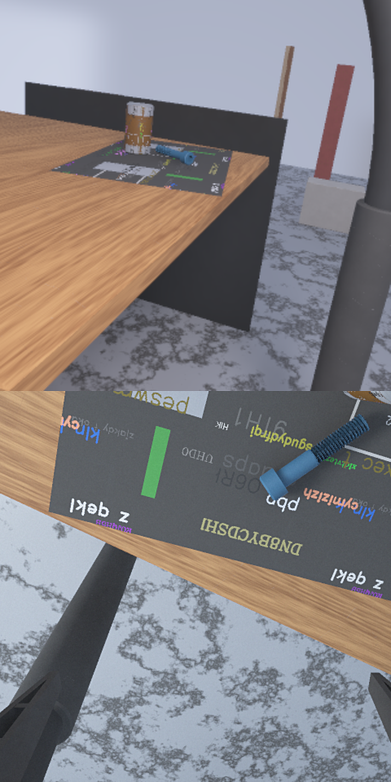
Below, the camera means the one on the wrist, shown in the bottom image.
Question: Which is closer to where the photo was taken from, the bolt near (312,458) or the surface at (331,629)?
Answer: bolt near (312,458)

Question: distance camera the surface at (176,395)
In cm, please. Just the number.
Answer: 46

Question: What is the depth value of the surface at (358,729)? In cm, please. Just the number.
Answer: 160

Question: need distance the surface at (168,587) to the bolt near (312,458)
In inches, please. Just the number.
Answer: 37

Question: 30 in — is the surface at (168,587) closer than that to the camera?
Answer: no

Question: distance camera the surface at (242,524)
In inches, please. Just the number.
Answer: 20

